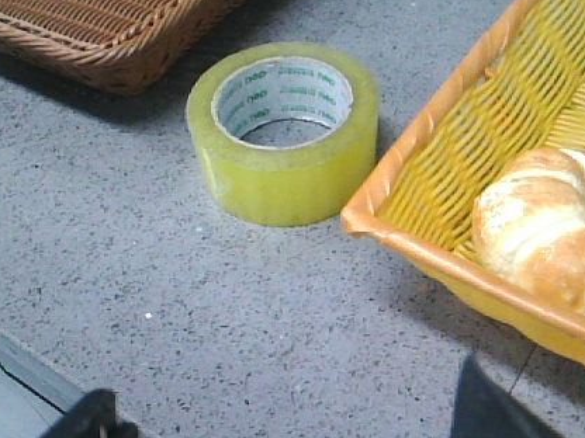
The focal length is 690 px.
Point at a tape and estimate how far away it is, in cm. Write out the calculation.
Location: (294, 184)
Endpoints: (191, 134), (376, 134)
Size in the image = 376 - 191 = 185 px
Real size ~ 10.3 cm
Depth = focal length * real size / size in the image = 690 * 10.3 / 185 = 38.4 cm
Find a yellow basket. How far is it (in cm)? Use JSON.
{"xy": [525, 91], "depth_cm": 40.5}
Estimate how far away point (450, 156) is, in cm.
35.8
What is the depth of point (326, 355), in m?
0.347
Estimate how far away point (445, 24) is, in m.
0.509
